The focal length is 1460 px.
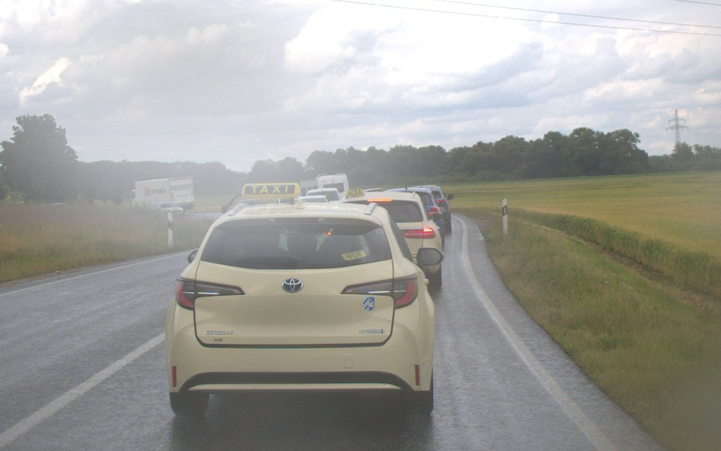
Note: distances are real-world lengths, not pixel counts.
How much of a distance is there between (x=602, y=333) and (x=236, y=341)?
7.53 metres

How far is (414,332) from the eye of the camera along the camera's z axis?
28.8 ft

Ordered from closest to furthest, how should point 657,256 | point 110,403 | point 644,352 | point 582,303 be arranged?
point 110,403 < point 644,352 < point 582,303 < point 657,256

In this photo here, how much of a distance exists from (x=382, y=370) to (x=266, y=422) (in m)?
0.97

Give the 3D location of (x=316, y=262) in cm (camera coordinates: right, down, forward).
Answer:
(-29, 24, 953)

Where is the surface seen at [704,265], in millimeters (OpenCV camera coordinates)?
(6941, 789, 29572)

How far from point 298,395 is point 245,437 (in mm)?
606

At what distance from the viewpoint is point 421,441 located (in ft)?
29.4

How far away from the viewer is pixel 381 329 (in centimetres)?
877

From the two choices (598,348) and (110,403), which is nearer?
(110,403)

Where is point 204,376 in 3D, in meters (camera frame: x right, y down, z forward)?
(-0.93, 0.90, 8.74)

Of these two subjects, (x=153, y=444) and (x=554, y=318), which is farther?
(x=554, y=318)

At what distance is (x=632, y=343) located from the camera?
14.3m

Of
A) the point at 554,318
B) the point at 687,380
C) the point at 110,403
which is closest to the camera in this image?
the point at 110,403

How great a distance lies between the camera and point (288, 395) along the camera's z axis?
8.76 meters

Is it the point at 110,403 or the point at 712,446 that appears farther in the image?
the point at 110,403

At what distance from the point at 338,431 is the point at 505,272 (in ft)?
55.1

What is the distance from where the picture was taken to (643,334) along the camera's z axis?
1543cm

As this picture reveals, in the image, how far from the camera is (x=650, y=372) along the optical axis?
12179 mm

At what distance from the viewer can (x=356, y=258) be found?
32.3ft

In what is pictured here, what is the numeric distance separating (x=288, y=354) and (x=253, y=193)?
5.69 feet

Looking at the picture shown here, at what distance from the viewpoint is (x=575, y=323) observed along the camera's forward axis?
16.6 m

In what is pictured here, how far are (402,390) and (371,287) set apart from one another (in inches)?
25.3
